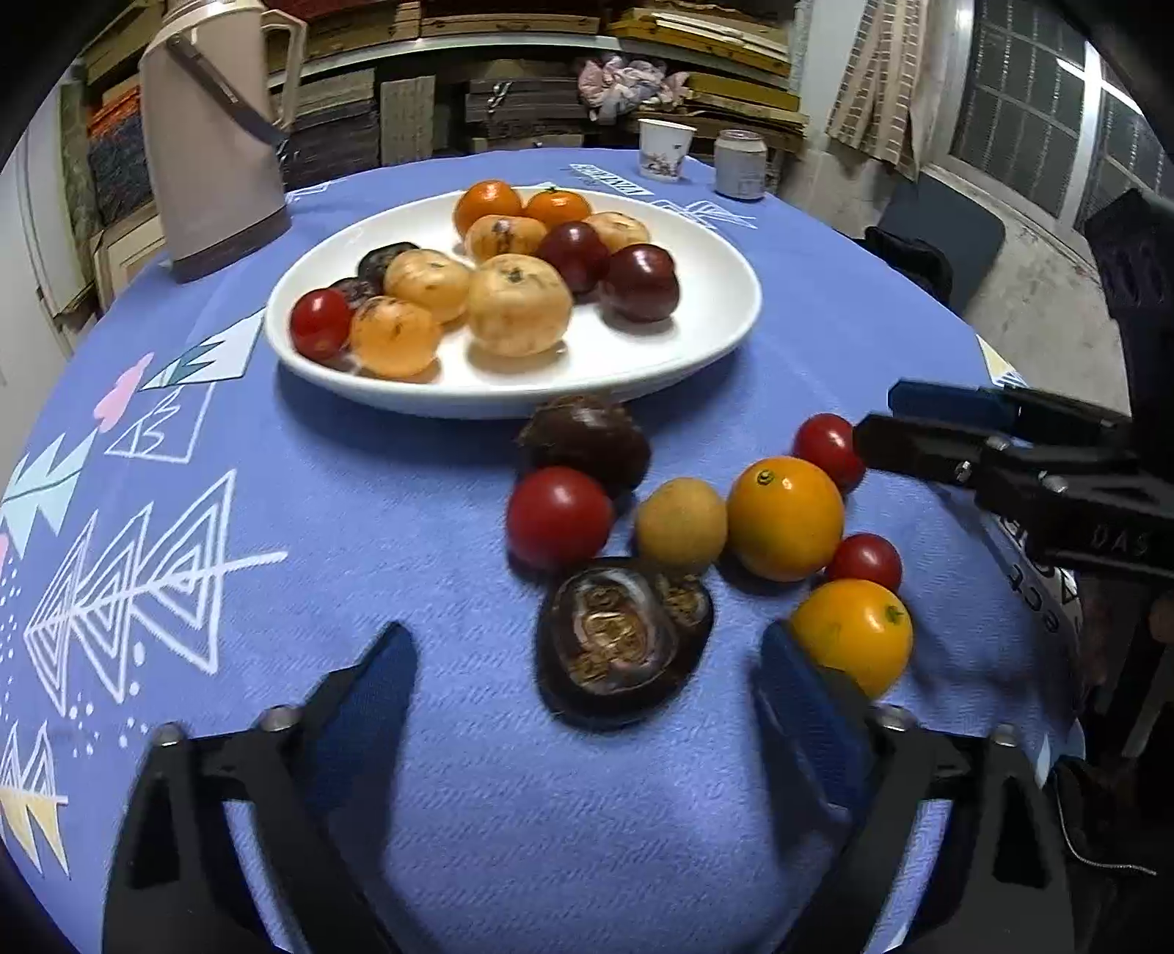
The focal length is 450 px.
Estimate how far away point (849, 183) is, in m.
1.145
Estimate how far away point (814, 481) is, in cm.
12.0
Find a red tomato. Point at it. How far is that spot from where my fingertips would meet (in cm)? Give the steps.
Where the fingertips would meet: pixel (588, 617), depth ≈ 13.1 cm
Red tomato: pixel (558, 518), depth ≈ 11.7 cm
Ahead = object depth - fingertip depth = 11.7 - 13.1 = -1.4 cm
Right of the fingertips ≈ -0.8 cm
Down from the fingertips ≈ -3.0 cm
Distance = sqrt(ahead^2 + right^2 + down^2) = sqrt((-1.4)^2 + (-0.8)^2 + (-3.0)^2) = 3.4 cm
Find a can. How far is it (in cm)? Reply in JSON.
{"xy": [739, 166], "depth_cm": 41.8}
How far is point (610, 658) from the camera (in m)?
0.100
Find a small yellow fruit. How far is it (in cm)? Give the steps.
Position in the image: (681, 525)
Edge pixels: (635, 512), (727, 532)
Span in pixels = sqrt((727 - 635)^2 + (532 - 512)^2) = 94 px
Real span ≈ 2.7 cm
Depth = focal length * real span / span in pixels = 450 * 2.7 / 94 = 12.9 cm
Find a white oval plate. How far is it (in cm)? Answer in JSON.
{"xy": [734, 323], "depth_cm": 18.0}
